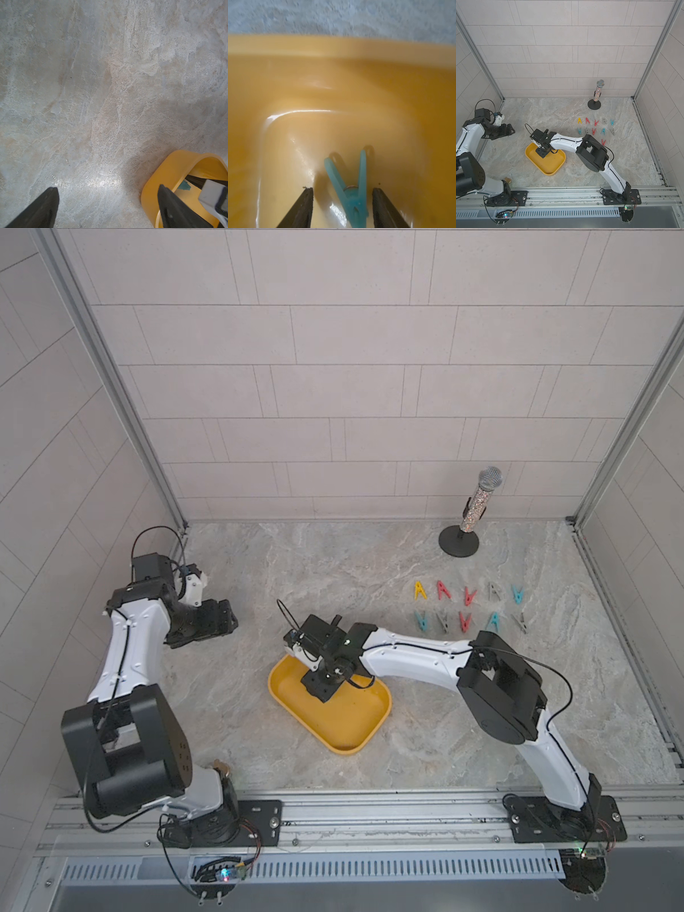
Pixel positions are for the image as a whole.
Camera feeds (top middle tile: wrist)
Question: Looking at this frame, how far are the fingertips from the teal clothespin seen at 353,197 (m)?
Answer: 0.008 m

